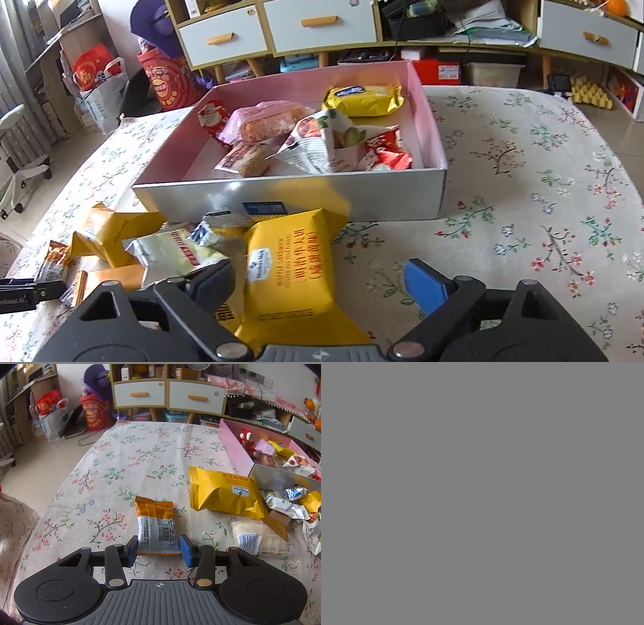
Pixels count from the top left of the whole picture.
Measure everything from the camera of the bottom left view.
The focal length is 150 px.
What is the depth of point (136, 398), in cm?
85.0
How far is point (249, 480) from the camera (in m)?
0.168
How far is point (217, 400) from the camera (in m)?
0.763
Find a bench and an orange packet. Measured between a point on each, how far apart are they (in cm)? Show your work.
Bench: pixel (124, 460), depth: about 26.7 cm
Orange packet: pixel (156, 525), depth: about 14.5 cm
Difference across the image: about 12.0 cm
Depth difference = 26.7 - 14.5 = 12.2 cm
Distance = sqrt(difference across the image^2 + depth difference^2) = sqrt(12.0^2 + 12.2^2) = 17.1 cm
